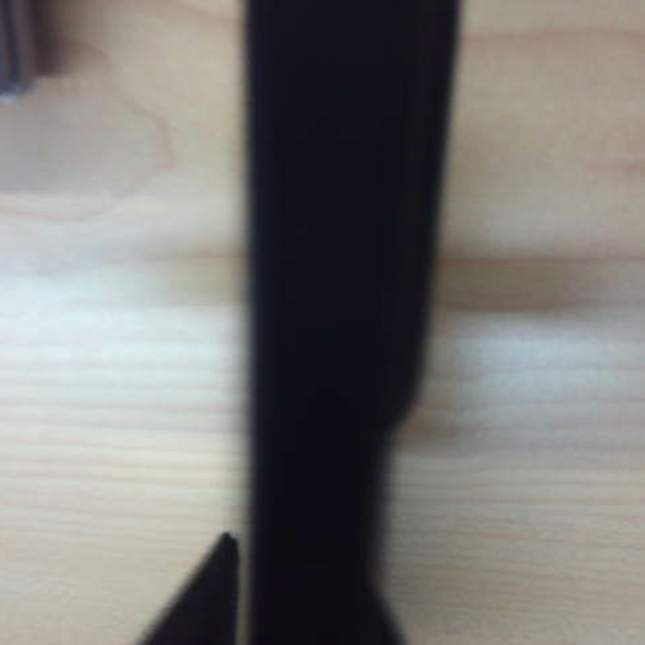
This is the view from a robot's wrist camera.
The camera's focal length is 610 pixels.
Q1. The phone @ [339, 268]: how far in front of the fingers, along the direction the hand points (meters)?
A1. 0.044m.

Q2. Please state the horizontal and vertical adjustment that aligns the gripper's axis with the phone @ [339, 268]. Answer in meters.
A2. Right: 0.007m, then up: 0.028m.

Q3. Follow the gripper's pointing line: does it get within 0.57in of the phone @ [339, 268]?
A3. Nope.

